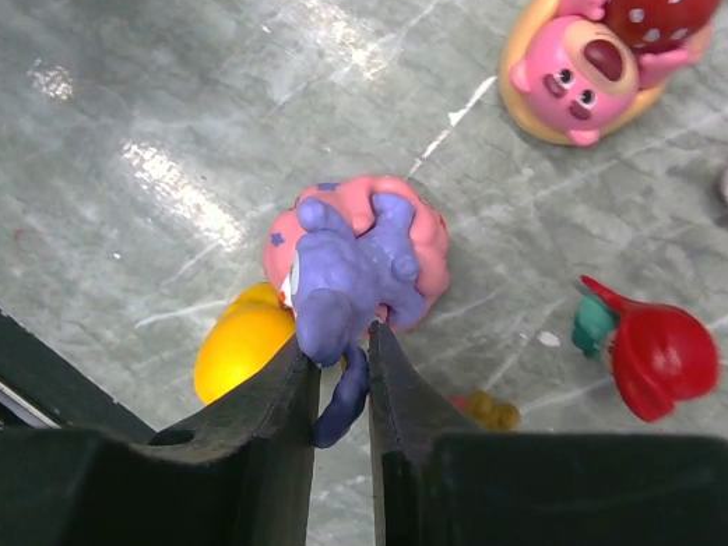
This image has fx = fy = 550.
Comparing the red cherry @ 653,356 and the spot at pixel 568,451, the smaller distance from the camera belongs to the spot at pixel 568,451.
The spot at pixel 577,129 and the spot at pixel 524,376 differ in depth, and the closer of them is the spot at pixel 577,129.
In camera coordinates, the spot at pixel 717,179 has a depth of twenty centimetres.
From where the picture was taken, the spot at pixel 667,69 is about sixteen centimetres away.
The actual distance between the red cherry @ 653,356 and the spot at pixel 208,13 is close to nineteen centimetres.
The spot at pixel 208,13 is at a depth of nineteen centimetres.
